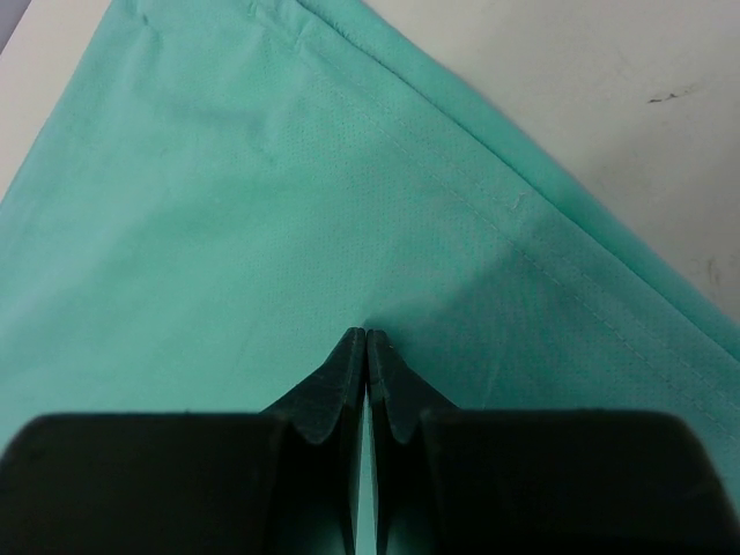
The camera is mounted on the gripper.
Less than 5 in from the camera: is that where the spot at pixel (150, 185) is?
Nope
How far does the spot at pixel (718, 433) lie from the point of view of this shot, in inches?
4.5 in
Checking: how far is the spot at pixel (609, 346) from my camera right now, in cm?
12.5 cm
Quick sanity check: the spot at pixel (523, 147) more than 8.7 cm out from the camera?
Yep
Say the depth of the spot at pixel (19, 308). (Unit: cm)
22.3 cm
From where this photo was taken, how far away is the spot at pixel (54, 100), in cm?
21.6 cm
